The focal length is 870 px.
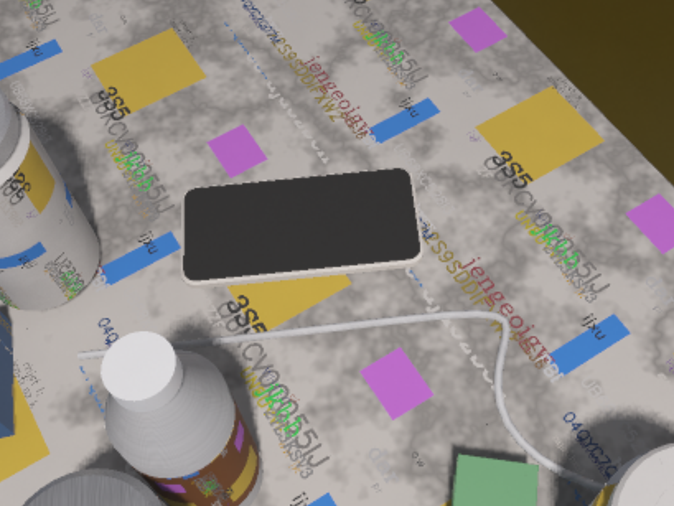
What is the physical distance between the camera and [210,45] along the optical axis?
64.9 cm

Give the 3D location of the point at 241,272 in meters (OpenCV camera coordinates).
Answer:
(-0.059, 0.012, 0.541)

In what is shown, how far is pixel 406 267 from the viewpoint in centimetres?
54.2

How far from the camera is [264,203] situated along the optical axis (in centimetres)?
56.5

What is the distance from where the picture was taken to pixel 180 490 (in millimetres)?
409

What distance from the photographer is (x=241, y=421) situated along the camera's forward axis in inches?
16.63

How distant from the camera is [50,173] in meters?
0.48

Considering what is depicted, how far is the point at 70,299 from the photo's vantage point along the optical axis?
21.31 inches

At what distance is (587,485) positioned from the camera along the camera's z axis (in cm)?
46.5

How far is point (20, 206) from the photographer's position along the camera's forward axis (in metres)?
0.46
